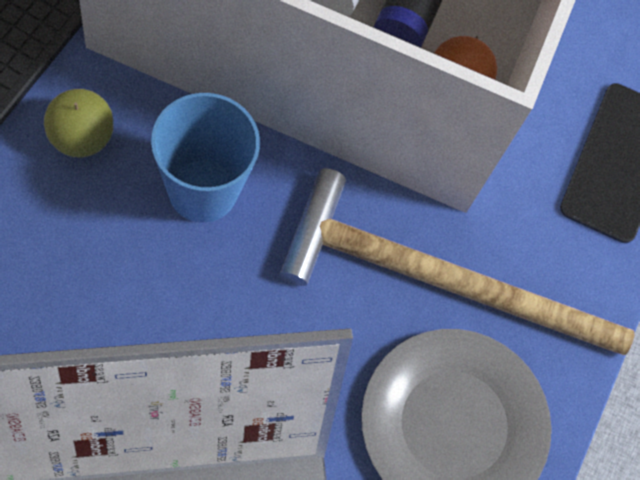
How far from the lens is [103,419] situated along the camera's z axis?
2.895 feet

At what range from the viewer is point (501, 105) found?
92.5cm

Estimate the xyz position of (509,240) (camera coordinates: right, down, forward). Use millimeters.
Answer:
(180, 0, 1111)

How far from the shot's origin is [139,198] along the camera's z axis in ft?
3.550

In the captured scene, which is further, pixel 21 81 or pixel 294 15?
pixel 21 81

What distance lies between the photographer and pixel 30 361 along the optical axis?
793mm

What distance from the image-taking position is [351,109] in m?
1.028

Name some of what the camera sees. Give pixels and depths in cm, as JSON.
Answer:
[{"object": "phone", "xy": [609, 169], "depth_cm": 114.2}, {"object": "cup", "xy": [204, 154], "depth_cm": 108.9}]

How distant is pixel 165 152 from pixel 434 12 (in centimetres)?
27.4

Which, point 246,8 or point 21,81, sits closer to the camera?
point 246,8

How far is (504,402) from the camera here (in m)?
1.050

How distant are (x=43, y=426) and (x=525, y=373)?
430 mm

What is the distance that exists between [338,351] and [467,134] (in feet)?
0.817

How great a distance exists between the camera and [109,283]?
3.446 feet

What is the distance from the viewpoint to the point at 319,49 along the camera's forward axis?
96.0 centimetres

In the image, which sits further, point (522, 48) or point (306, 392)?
point (522, 48)

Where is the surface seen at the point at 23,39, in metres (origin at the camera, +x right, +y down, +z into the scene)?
(-0.281, -0.190, 1.106)

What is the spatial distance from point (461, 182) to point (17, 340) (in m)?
0.420
